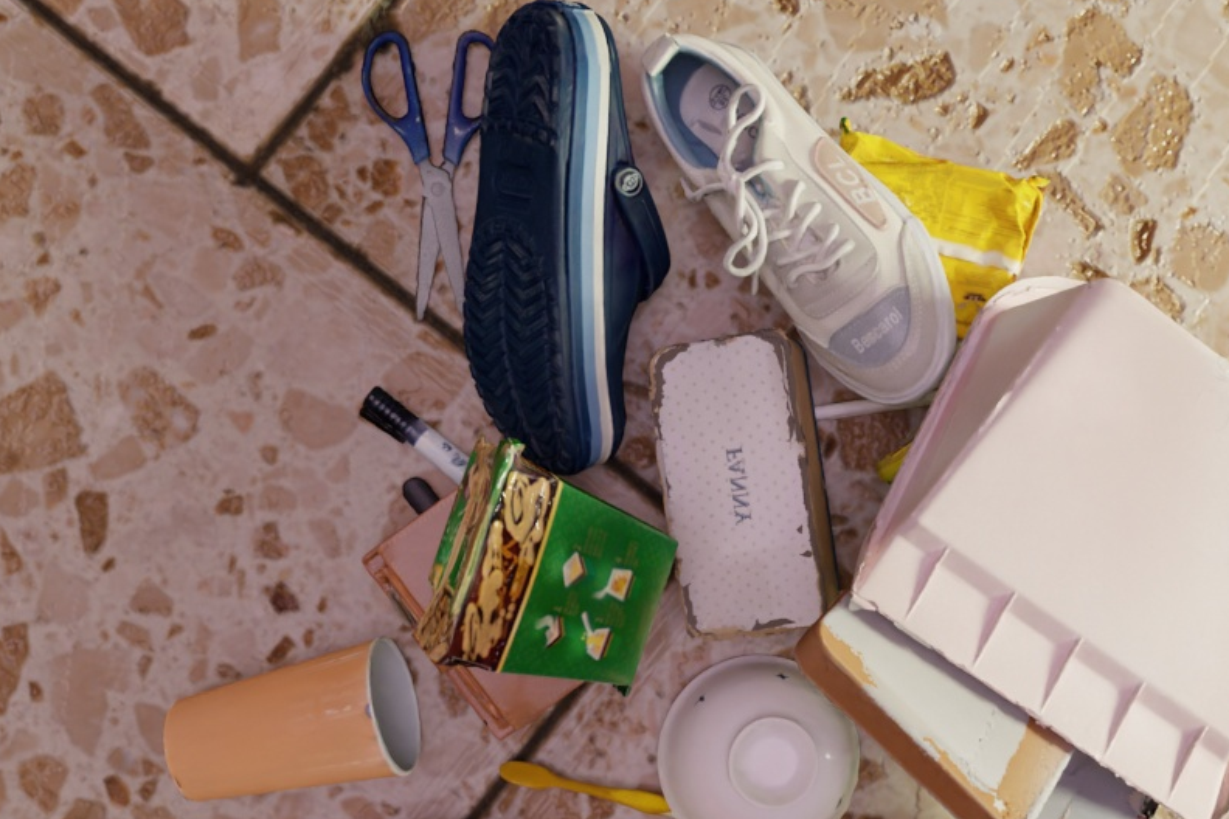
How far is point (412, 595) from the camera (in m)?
0.782
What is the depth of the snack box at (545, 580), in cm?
73.8
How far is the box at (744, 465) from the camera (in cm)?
79.9
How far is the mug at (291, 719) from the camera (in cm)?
79.3
